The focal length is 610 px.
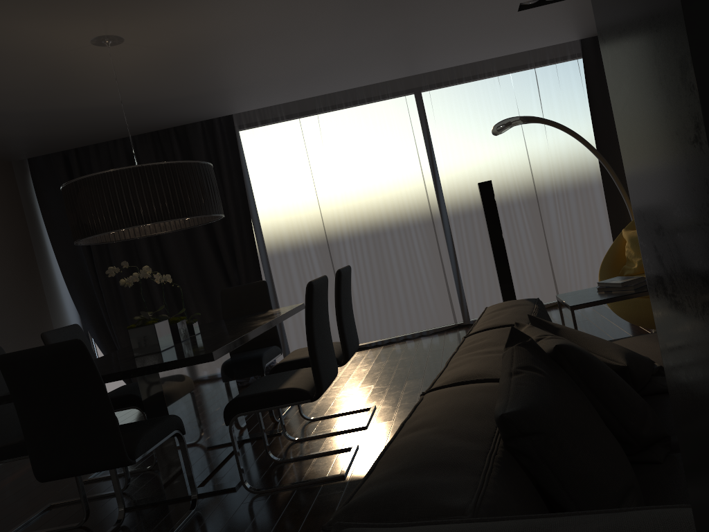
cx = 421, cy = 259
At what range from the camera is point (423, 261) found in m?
6.20

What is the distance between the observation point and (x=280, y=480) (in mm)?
3100

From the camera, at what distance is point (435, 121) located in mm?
6219

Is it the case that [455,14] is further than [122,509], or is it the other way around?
[455,14]

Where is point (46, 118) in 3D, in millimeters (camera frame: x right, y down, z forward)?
(-2818, -1065, 4574)

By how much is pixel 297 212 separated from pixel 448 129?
1755 mm

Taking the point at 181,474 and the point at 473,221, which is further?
the point at 473,221

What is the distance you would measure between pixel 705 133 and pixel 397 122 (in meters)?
6.11

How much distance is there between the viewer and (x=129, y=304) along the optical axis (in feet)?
19.3

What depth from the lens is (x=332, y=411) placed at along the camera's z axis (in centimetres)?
417

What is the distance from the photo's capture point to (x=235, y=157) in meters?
5.98

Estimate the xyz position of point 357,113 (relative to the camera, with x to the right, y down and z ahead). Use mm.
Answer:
(-647, -1490, 6188)

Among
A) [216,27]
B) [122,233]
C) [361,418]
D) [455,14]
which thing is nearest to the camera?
[122,233]

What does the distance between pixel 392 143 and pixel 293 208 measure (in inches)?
47.4

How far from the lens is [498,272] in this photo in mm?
3249

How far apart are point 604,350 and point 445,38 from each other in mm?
3526

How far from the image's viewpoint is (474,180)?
622 cm

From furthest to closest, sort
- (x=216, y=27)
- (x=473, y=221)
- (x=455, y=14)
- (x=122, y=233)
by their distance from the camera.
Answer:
1. (x=473, y=221)
2. (x=455, y=14)
3. (x=216, y=27)
4. (x=122, y=233)

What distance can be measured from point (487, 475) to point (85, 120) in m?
4.93

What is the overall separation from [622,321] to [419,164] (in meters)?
2.53

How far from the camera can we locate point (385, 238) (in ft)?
20.5

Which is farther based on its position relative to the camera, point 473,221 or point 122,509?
point 473,221

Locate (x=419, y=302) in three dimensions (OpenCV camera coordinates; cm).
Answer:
(-2, 43, 625)
